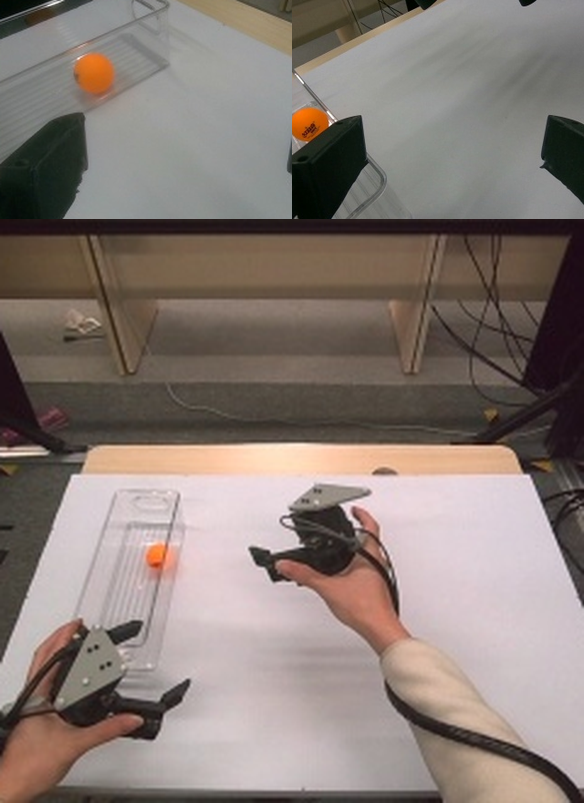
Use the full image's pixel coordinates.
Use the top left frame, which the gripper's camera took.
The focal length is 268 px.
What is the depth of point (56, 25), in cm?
29.6
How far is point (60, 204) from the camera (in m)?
0.075
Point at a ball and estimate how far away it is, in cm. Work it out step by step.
Location: (93, 72)
Opposite edges: (80, 87), (108, 58)
Apparent span = sqrt((108 - 80)^2 + (87 - 58)^2) = 40 px
Actual span: about 4.0 cm
Distance from the camera = focal length * actual span / apparent span = 268 * 4.0 / 40 = 26.8 cm
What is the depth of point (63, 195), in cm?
7.6
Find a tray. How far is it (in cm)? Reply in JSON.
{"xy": [27, 42], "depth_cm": 28.6}
